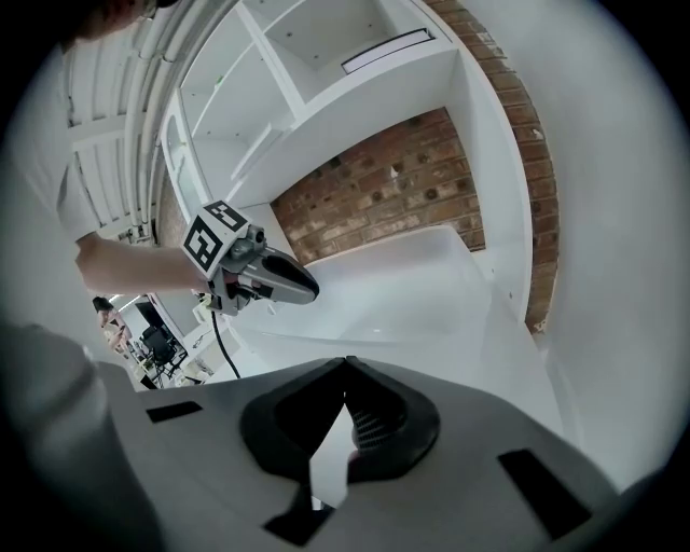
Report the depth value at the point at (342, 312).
The estimated depth of the point at (342, 312) from the camera is 47.3 cm.

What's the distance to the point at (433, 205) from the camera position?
The point at (433, 205) lies at roughly 46.5 cm from the camera.

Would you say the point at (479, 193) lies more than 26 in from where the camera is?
No.

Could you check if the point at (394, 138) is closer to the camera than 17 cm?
No.

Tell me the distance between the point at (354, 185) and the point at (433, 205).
A string stretched from the point at (354, 185) to the point at (433, 205) would measure 28.1 cm.

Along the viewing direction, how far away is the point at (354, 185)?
The distance between the lens and the point at (354, 185) is 53.4 cm.

